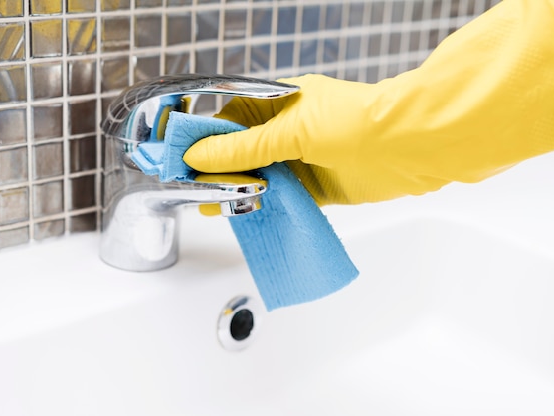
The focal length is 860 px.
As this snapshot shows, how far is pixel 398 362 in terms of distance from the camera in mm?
771

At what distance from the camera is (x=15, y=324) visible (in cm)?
58

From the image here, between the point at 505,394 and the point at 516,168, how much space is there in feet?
1.01

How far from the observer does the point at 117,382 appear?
624 mm

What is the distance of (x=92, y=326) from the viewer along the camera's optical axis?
61 cm

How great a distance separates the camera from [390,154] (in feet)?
1.72

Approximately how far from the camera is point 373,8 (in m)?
0.87

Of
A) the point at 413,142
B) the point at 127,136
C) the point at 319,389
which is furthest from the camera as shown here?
the point at 319,389

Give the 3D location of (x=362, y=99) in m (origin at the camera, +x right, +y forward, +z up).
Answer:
(0.05, 0.52, 0.07)

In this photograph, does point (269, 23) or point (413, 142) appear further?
point (269, 23)

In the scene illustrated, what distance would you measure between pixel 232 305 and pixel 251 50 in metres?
0.24

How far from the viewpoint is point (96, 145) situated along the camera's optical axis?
70 cm

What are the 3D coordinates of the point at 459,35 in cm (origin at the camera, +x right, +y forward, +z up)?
(11, 52, 10)

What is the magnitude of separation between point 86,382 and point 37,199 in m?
0.16

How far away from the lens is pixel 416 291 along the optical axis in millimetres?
822

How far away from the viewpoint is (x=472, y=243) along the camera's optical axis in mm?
807

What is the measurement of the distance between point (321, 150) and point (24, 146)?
0.81 ft

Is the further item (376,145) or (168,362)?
(168,362)

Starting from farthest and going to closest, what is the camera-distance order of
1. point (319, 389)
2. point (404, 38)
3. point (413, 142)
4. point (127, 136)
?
point (404, 38) → point (319, 389) → point (127, 136) → point (413, 142)

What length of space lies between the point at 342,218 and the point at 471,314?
0.51ft

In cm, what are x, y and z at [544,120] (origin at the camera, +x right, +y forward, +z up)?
(16, 51, 5)

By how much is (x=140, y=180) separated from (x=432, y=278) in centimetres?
33
